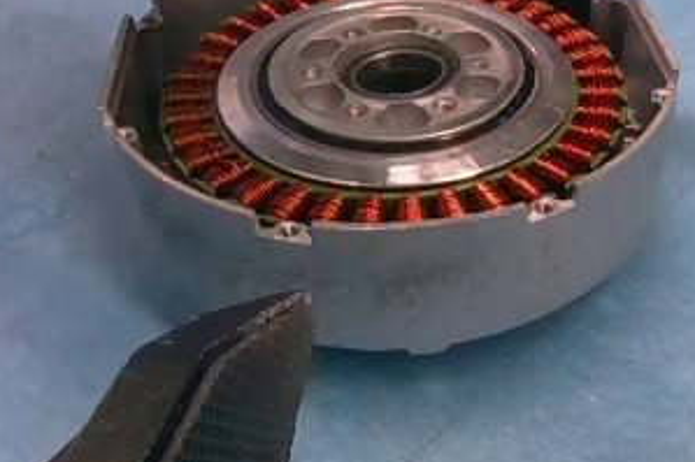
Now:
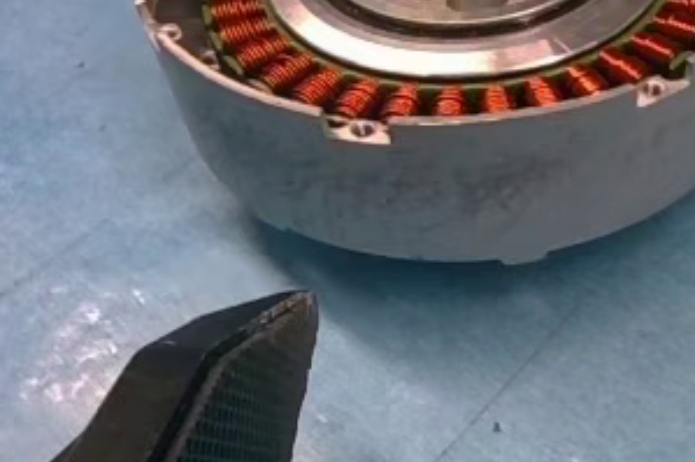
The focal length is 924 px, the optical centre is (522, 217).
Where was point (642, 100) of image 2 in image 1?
[533, 217]
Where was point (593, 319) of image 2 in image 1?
[491, 407]
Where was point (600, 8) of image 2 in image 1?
[509, 132]
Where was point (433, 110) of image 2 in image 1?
[354, 216]
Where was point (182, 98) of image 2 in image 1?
[132, 194]
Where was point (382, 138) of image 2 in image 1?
[305, 238]
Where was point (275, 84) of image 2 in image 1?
[217, 186]
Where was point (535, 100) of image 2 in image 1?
[445, 211]
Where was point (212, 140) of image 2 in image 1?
[157, 232]
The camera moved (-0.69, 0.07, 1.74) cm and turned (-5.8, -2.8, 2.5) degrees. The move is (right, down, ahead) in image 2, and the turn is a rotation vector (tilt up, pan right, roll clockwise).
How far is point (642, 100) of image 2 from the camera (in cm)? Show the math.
Same point in image 1: (533, 217)
Lens distortion: small
Without the rotation = (533, 217) rotated by (5.8, 2.8, -2.5) degrees = (576, 122)
Parallax in x = 576 - 642 = -66 px
Pixels from centre = 576 - 522 = 54 px
Depth = (focal length · move right - pixels from centre · move ahead) / parallax = (924 · (-0.69) - 54 · 1.74) / (-66) = (-637.56 - 93.96) / (-66) = -731.52 / (-66) = 11.1 cm
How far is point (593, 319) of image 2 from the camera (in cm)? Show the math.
Same point in image 1: (491, 407)
Lens distortion: small
Without the rotation = (491, 407) rotated by (5.8, 2.8, -2.5) degrees = (542, 311)
Parallax in x = 542 - 593 = -51 px
Pixels from centre = 542 - 522 = 20 px
Depth = (focal length · move right - pixels from centre · move ahead) / parallax = (924 · (-0.69) - 20 · 1.74) / (-51) = (-637.56 - 34.8) / (-51) = -672.36 / (-51) = 13.2 cm
